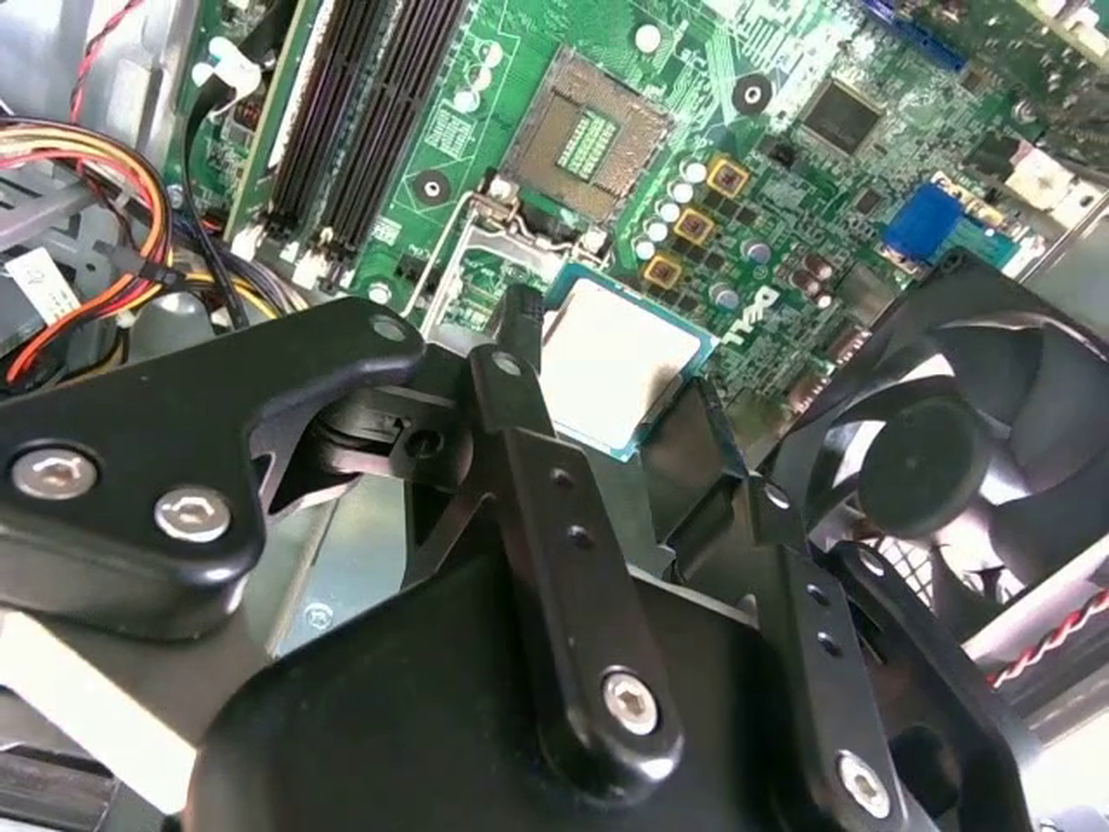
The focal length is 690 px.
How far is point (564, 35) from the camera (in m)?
0.204
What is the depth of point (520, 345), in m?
0.124
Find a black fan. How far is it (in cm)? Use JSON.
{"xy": [952, 435], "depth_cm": 16.2}
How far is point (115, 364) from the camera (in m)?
0.257
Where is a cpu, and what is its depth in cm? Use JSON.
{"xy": [610, 357], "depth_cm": 14.8}
